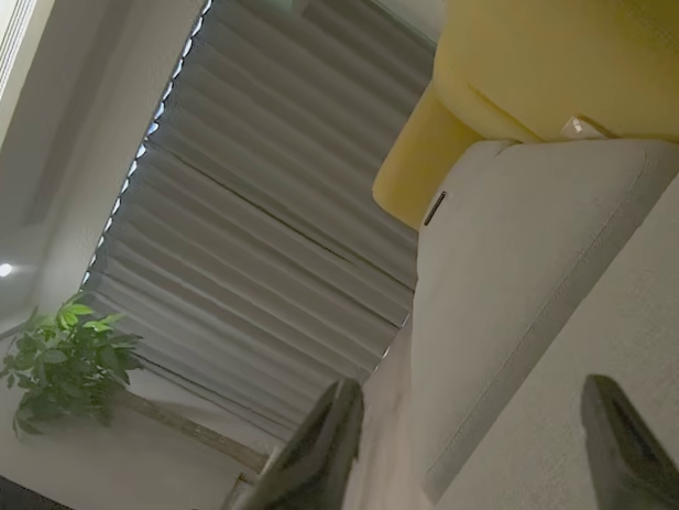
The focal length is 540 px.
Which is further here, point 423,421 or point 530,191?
point 530,191

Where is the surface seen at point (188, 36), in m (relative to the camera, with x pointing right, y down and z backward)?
(-0.869, -1.290, -3.808)

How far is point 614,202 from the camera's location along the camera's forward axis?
0.60m

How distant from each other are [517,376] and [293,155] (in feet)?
11.02

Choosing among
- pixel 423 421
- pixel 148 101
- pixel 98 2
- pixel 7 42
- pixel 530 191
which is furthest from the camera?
pixel 148 101

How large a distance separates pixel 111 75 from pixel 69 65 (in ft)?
1.35

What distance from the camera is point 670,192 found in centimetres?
41.3

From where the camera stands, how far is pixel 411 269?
386.3 centimetres

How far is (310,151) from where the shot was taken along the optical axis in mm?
3835

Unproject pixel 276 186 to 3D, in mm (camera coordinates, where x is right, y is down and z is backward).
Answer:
(-390, -434, -3906)

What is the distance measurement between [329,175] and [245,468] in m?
2.03

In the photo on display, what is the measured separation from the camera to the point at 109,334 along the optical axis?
3.60 m

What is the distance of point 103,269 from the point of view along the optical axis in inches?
165.68

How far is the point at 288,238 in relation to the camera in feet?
12.98

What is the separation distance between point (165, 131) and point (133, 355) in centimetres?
144.4

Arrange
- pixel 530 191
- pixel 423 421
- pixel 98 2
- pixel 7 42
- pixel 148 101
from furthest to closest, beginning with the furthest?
pixel 148 101 → pixel 98 2 → pixel 7 42 → pixel 530 191 → pixel 423 421

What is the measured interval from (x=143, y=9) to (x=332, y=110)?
120.6cm

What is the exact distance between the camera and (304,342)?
4070mm

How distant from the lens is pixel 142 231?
410.6 centimetres

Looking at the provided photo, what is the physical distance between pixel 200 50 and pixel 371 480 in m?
2.86

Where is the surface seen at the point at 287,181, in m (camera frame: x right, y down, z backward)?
(-0.318, -0.471, -3.891)

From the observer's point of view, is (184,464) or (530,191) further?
(184,464)
